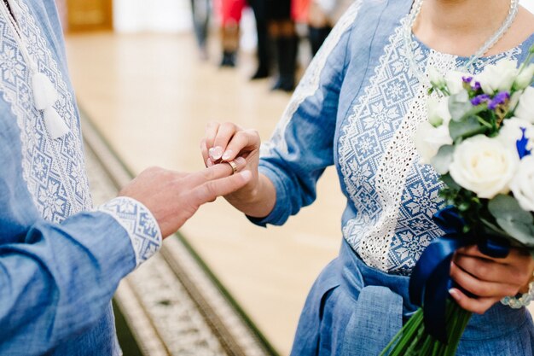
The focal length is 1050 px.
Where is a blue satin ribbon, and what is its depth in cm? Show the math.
Position in the image: (438, 268)
Endpoints: (426, 331), (464, 222)
Apparent size = sqrt((464 - 426)^2 + (331 - 222)^2) = 115 px
Actual size ≈ 16.0 cm
Depth = focal length * actual size / apparent size = 1050 * 16.0 / 115 = 146.1 cm
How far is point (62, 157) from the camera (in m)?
1.519
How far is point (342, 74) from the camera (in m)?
1.758
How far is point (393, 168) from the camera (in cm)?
161.6
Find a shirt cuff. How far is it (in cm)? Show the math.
Position in the image: (136, 225)
Endpoints: (115, 198), (155, 252)
Apparent size = sqrt((155 - 115)^2 + (252 - 198)^2) = 67 px
Actual size ≈ 9.2 cm
Depth = focal length * actual size / apparent size = 1050 * 9.2 / 67 = 144.2 cm
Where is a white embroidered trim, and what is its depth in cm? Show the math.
Position in the image: (392, 162)
Endpoints: (382, 270), (404, 19)
Apparent size = sqrt((404 - 382)^2 + (270 - 19)^2) = 252 px
Actual size ≈ 39.4 cm
Depth = focal length * actual size / apparent size = 1050 * 39.4 / 252 = 164.2 cm
